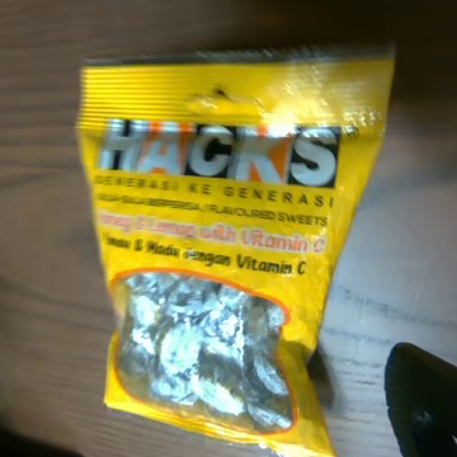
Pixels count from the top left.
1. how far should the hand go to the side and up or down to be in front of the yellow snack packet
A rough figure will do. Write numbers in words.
right by seventeen millimetres, up by forty millimetres
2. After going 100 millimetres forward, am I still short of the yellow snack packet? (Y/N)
N
